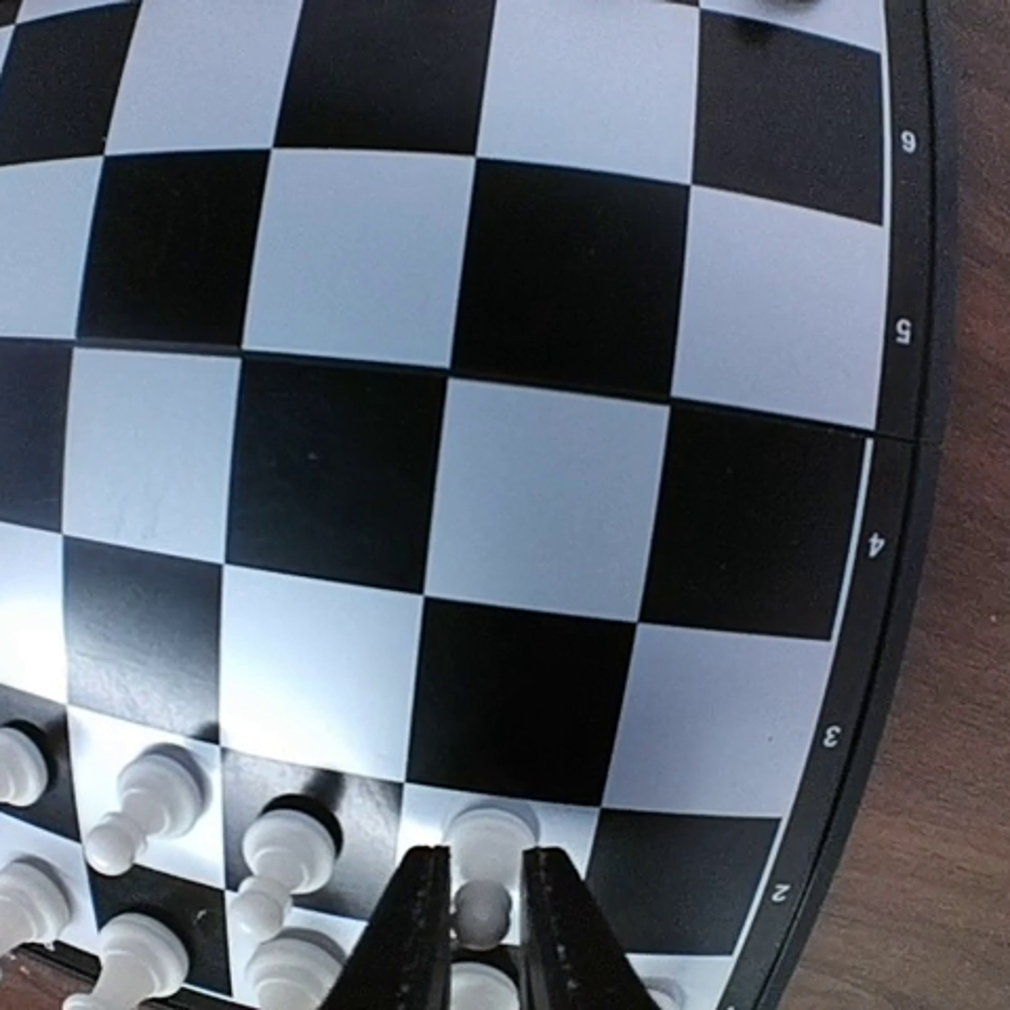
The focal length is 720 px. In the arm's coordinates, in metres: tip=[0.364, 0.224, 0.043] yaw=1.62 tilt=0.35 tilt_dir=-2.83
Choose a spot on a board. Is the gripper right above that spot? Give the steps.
Board: at (400, 409)
Spot straight below the gripper: (485, 882)
Offset right in the picture ≈ -0.013 m
Offset up in the picture ≈ 0.067 m
Picture right, in the arm's axes = (cos(yaw), sin(yaw)) = (cos(1.62), sin(1.62)) = (-0.049, 0.999)
Picture up, in the arm's axes = (-sin(yaw), cos(yaw)) = (-0.999, -0.049)
Move = offset right × picture right + offset up × picture up = -0.013 × (-0.049, 0.999) + 0.067 × (-0.999, -0.049) = (-0.066, -0.016) m
Goal = tip + move = (0.364, 0.224) + (-0.066, -0.016) = (0.298, 0.208) m
Distance to move = √((-0.066)² + (-0.016)²) = 0.068 m
Lined up (within 0.02 m)? 0.068 ≥ 0.02, so no
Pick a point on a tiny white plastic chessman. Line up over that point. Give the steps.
Tiny white plastic chessman: at (30, 905)
Spot straight below the gripper: (485, 882)
Offset right in the picture ≈ -0.095 m
Offset up in the picture ≈ -0.028 m
Picture right, in the arm's axes = (cos(yaw), sin(yaw)) = (cos(1.62), sin(1.62)) = (-0.049, 0.999)
Picture up, in the arm's axes = (-sin(yaw), cos(yaw)) = (-0.999, -0.049)
Move = offset right × picture right + offset up × picture up = -0.095 × (-0.049, 0.999) + (-0.028) × (-0.999, -0.049) = (0.033, -0.094) m
Goal = tip + move = (0.364, 0.224) + (0.033, -0.094) = (0.397, 0.130) m
Distance to move = √(0.033² + (-0.094)²) = 0.100 m
Lined up before moving (within 0.02 m)? 0.100 ≥ 0.02, so no
